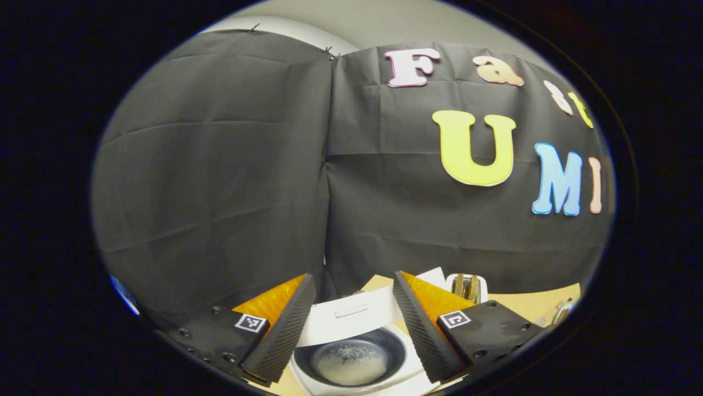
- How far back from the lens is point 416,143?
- 0.633 m.
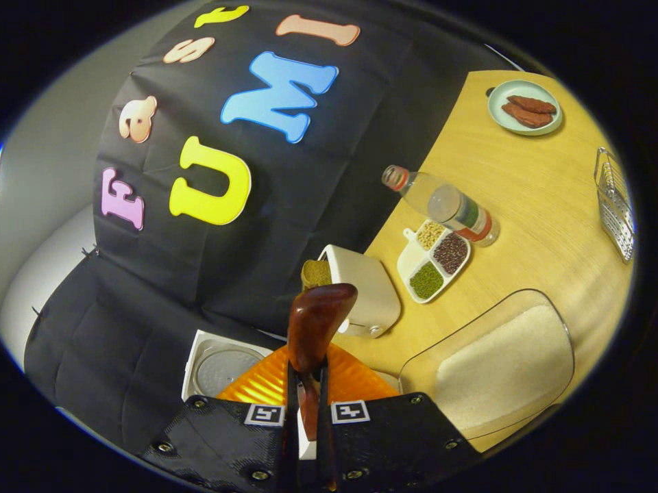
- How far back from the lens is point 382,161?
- 0.721 m.
